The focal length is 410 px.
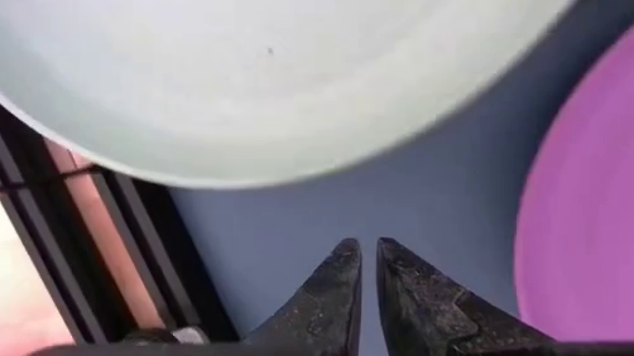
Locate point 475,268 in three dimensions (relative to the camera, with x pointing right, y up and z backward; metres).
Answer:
(0.065, -0.037, -0.164)

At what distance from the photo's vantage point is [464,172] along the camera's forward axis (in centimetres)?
15.7

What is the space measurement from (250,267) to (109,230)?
0.219 ft

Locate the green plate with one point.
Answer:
[246, 54]

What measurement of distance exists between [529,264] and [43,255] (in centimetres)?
21.4

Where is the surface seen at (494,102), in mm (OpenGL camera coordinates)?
(66, 28, -149)

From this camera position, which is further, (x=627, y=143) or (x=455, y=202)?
(x=455, y=202)

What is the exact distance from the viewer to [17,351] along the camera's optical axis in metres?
0.232

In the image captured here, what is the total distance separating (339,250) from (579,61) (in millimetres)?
114

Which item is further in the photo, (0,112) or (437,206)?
(0,112)

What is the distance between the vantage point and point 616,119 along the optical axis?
126 millimetres

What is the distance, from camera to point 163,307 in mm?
187

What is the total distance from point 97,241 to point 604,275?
212 millimetres

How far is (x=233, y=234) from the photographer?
18.9cm

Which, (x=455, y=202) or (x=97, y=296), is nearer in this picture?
(x=455, y=202)

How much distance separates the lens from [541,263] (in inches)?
5.29

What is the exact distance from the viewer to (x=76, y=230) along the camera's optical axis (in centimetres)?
19.7

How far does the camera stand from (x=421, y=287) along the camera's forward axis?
0.071 meters
